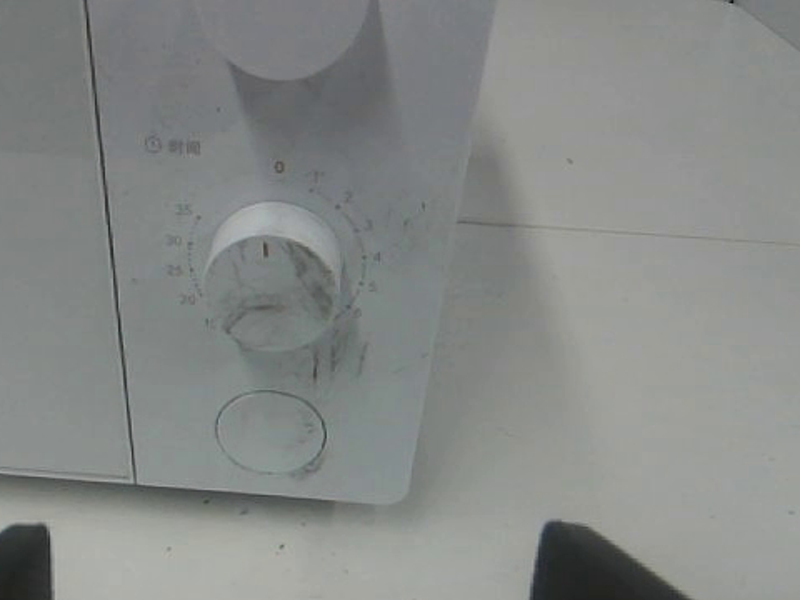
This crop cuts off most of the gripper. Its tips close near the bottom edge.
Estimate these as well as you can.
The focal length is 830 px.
- need to line up on the round white dial located at x=274, y=39, how much each way
Answer in cm.
- Needs 0.3 cm left and 7.4 cm up to point at the round white dial located at x=274, y=39.
- How far in front of the tool tip does the timer knob located at x=274, y=272 sit along the tool axis, ignoring sideways offset in cm?
- Roughly 10.6 cm.
- what in-plane offset gets the end effector aligned with the timer knob located at x=274, y=272 in the wrist cam view
Answer in cm.
- Roughly 0.3 cm left and 1.9 cm up.
- Distance of the round white dial located at x=274, y=39 from the lens in cm?
- I'd say 17.9 cm.
